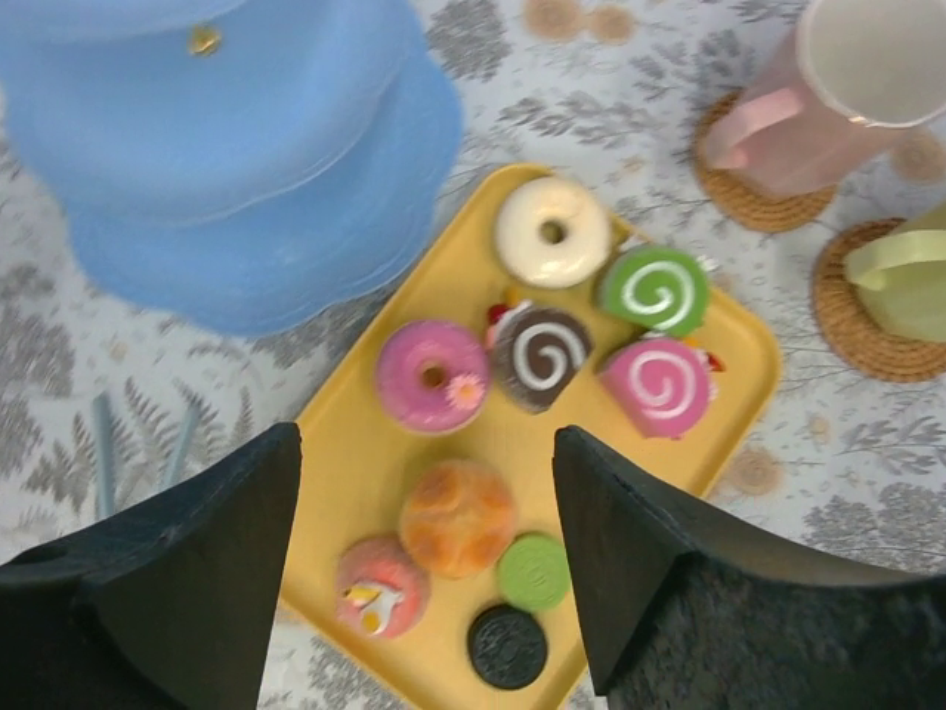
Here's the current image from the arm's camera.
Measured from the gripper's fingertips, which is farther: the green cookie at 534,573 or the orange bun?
The green cookie.
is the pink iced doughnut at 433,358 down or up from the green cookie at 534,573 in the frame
Up.
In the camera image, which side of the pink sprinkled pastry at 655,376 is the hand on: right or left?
Left.
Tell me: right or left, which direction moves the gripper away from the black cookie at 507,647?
Left.
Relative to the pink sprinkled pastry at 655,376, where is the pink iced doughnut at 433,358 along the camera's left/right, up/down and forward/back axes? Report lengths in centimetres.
Left 12.6 cm; up 1.0 cm; forward 0.5 cm.
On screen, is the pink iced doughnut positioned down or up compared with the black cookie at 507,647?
Up.
